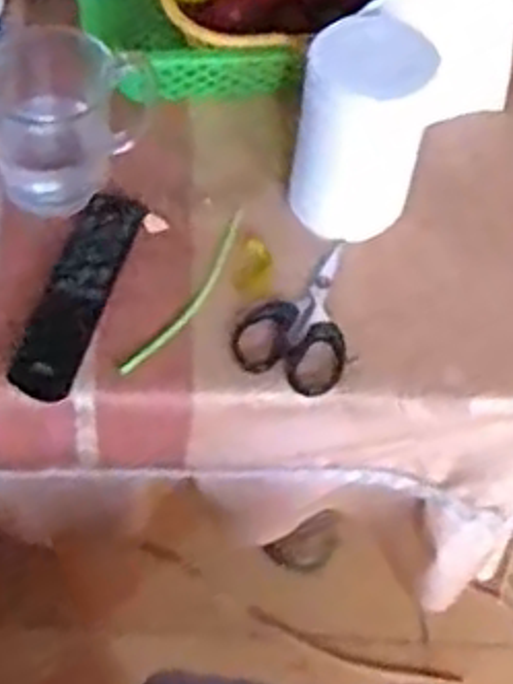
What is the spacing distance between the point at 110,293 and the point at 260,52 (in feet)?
0.607

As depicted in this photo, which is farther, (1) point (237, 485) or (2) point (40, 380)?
(1) point (237, 485)

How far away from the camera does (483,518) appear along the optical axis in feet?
2.440

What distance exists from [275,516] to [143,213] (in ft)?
0.708

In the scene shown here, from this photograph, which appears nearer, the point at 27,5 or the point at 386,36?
the point at 386,36

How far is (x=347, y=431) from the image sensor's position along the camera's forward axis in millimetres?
706

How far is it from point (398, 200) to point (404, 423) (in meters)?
0.151

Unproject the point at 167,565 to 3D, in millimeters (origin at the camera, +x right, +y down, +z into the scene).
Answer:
(-82, 203, 1078)

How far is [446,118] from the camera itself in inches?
31.15

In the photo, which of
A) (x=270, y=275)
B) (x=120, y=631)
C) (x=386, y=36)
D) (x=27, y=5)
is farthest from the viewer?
(x=120, y=631)

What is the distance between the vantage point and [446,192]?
768mm

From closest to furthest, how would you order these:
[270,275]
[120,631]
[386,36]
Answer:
1. [386,36]
2. [270,275]
3. [120,631]

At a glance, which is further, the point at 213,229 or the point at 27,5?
the point at 27,5

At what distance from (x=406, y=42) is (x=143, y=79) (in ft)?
0.619

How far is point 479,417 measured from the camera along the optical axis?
2.272 feet

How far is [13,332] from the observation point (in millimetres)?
669

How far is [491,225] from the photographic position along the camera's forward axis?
762mm

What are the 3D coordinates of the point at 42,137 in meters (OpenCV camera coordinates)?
(-0.129, -0.124, 0.683)

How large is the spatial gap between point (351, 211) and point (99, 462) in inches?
8.80

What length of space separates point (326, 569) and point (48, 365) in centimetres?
48.6

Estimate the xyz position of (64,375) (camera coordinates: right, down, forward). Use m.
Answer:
(-0.108, 0.019, 0.648)

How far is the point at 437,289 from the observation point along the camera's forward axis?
2.379 ft

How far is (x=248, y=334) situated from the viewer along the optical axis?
26.96 inches
